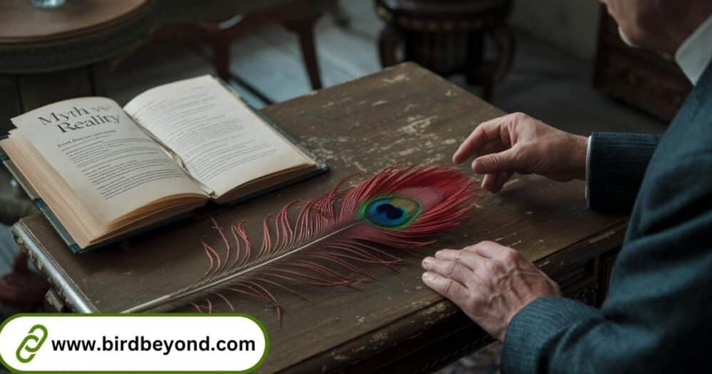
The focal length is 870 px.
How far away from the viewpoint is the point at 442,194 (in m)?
1.48

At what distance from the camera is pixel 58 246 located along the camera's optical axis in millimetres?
1406

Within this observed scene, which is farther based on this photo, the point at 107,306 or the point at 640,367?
the point at 107,306

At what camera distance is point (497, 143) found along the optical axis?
5.16 feet

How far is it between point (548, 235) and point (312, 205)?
1.29 feet

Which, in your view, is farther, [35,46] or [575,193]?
[35,46]

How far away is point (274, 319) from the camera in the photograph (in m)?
1.23

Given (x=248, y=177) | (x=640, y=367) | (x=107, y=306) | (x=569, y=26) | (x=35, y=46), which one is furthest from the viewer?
(x=569, y=26)

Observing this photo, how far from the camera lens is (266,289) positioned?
1.29 metres

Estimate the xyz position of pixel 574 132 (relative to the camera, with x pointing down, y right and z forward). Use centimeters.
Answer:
(-22, 88, 349)

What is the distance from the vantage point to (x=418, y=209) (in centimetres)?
145

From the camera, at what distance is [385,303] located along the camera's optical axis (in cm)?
125

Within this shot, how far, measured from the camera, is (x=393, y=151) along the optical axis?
1651mm

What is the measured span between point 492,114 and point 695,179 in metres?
0.84

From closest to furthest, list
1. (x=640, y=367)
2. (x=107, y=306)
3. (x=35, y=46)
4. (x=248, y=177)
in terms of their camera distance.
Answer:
(x=640, y=367)
(x=107, y=306)
(x=248, y=177)
(x=35, y=46)

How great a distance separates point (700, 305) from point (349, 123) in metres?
0.93

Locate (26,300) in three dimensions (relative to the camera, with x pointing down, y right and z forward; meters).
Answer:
(0.33, -0.94, 2.49)

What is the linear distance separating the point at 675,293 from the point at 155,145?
36.5 inches

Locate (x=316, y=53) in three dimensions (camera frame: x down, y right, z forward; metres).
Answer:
(-0.59, -0.17, 3.84)

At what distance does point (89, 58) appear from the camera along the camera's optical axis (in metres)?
2.28

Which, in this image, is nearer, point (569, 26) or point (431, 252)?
point (431, 252)

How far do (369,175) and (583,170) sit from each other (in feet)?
1.23

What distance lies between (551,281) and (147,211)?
0.64 metres
